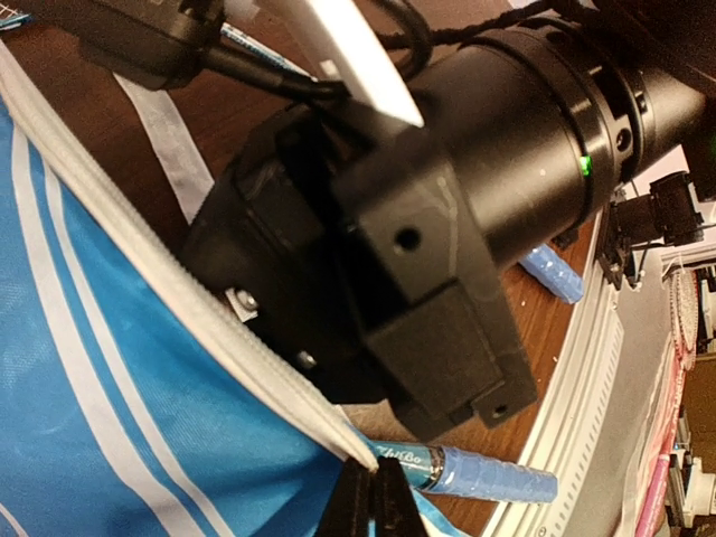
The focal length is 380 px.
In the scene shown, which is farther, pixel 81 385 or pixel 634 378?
pixel 634 378

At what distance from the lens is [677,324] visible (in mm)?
569

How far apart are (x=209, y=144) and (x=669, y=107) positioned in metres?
0.18

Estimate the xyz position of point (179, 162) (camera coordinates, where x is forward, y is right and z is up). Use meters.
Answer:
(0.154, -0.087, 0.054)

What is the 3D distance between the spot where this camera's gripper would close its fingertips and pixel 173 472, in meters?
0.08

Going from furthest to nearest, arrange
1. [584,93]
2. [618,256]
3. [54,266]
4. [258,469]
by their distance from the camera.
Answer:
[618,256] > [258,469] > [54,266] > [584,93]

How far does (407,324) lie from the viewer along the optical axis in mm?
52

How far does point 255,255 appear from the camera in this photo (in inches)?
2.49

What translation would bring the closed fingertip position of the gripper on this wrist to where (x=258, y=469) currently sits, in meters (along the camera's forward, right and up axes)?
(0.025, -0.039, -0.014)

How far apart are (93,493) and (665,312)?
2.695ft

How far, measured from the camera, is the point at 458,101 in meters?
0.07

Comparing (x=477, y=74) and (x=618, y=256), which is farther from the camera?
(x=618, y=256)

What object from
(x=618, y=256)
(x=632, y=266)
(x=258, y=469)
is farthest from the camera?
(x=632, y=266)

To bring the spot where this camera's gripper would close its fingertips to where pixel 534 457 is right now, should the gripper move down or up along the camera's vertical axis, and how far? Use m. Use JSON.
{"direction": "down", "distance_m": 0.091}

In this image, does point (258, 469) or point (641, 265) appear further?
point (641, 265)

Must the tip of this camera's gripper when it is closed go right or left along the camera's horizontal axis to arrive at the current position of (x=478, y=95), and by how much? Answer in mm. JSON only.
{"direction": "right", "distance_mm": 22}

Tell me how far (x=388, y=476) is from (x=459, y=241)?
0.204 ft

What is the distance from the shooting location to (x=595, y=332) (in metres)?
0.36

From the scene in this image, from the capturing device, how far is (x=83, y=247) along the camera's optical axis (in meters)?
0.10

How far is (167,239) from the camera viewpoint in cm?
14.7

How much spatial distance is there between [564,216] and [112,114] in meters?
0.19

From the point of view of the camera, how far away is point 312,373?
9.0 cm

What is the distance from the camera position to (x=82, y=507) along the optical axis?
0.09 metres

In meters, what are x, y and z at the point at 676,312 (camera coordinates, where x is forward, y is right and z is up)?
(0.577, 0.617, -0.065)

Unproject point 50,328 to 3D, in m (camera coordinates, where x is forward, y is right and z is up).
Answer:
(0.095, -0.107, -0.016)

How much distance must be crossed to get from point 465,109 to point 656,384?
65.3 centimetres

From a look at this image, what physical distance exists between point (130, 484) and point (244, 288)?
0.350 feet
